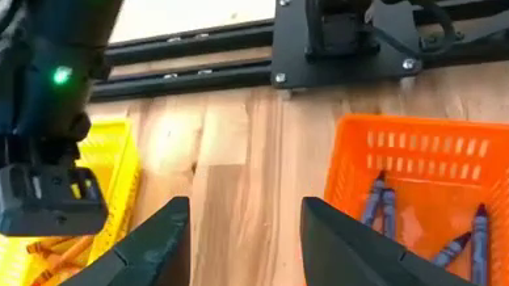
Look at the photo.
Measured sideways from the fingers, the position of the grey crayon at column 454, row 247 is 15.0 cm to the right.
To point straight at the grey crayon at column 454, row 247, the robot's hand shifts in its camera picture down.
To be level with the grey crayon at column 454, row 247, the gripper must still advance 14.3 cm.
